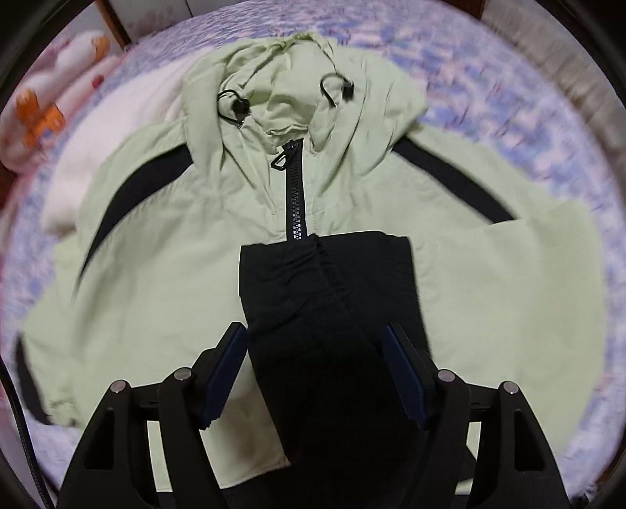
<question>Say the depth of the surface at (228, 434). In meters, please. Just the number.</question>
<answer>0.126</answer>
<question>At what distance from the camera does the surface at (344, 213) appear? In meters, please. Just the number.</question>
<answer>0.152</answer>
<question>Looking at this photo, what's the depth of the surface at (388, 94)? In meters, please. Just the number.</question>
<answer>0.145</answer>
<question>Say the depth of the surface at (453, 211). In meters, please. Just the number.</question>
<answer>0.139</answer>
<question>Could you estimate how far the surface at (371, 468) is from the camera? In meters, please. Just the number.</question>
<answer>0.095</answer>
